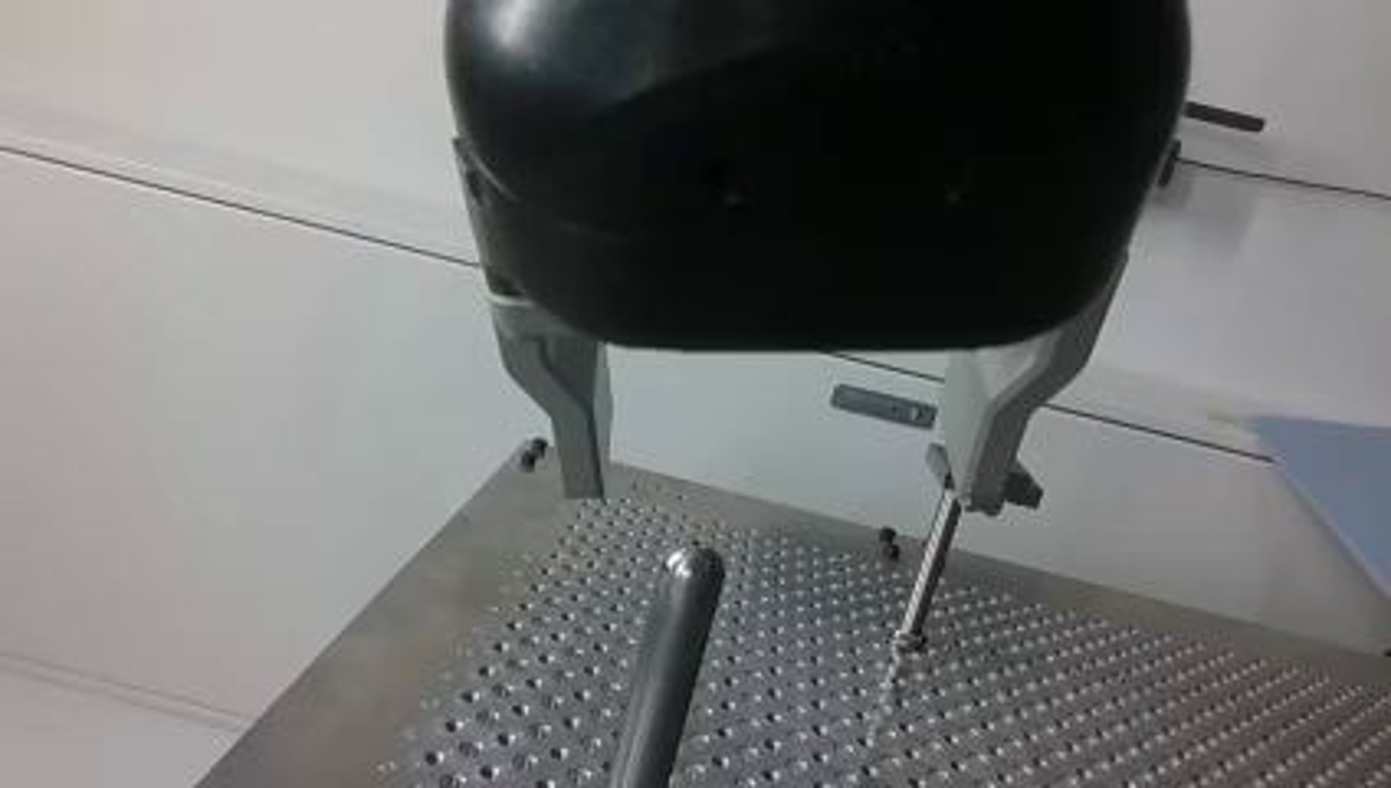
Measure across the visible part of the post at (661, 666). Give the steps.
Actual size ≈ 1.1 cm
Endpoints: (638, 660), (698, 676)
Apparent size = √((698 - 638)² + (676 - 660)²) = 62 px
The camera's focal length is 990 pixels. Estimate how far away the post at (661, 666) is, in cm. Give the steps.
Distance = focal length · actual size / apparent size = 990 · 1.1 / 62 = 17.6 cm
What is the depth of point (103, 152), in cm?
113.3
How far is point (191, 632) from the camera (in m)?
1.29
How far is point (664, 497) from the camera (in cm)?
64.0
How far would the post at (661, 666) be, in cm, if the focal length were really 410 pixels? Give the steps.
Distance = focal length · actual size / apparent size = 410 · 1.1 / 62 = 7.3 cm
